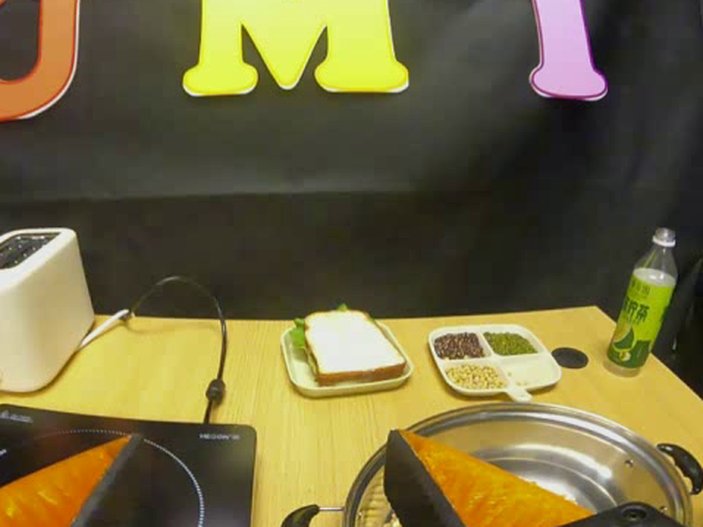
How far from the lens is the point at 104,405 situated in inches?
18.51

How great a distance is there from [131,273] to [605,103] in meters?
0.94

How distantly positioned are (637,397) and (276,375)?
1.550ft

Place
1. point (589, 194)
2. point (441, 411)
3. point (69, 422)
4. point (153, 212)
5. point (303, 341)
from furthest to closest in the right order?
point (589, 194) → point (153, 212) → point (303, 341) → point (441, 411) → point (69, 422)

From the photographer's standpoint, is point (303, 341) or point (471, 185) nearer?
point (303, 341)

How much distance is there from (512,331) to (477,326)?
0.05 meters

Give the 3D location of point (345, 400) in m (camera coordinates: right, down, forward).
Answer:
(-0.003, 0.184, 0.537)

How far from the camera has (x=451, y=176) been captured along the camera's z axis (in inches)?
30.24

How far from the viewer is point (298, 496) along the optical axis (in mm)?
384

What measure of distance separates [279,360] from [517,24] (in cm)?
73.5

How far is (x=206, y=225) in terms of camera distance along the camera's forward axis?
2.418 feet

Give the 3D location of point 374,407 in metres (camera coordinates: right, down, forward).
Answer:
(0.032, 0.190, 0.525)

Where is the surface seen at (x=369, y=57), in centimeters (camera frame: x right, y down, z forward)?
(3.9, -37.5, 69.4)

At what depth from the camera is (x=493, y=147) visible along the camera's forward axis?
75.9cm

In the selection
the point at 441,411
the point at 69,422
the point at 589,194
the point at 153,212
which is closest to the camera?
the point at 69,422

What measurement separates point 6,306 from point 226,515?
13.73 inches

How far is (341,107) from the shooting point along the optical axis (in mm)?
709

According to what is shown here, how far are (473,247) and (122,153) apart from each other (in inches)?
24.68

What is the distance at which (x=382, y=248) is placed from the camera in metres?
0.80

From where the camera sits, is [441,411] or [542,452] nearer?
[542,452]

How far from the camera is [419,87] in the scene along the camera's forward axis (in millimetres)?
710

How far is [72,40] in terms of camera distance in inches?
22.91

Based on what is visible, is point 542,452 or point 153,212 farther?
point 153,212
